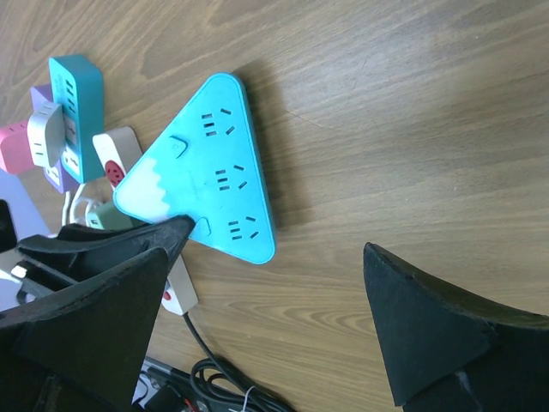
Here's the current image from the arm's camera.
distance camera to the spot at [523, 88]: 7 in.
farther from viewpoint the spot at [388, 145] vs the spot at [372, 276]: The spot at [388, 145].
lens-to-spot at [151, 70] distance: 13 in.
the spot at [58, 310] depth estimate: 3 in.
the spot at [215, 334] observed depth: 19 in.
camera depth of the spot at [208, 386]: 19 in.
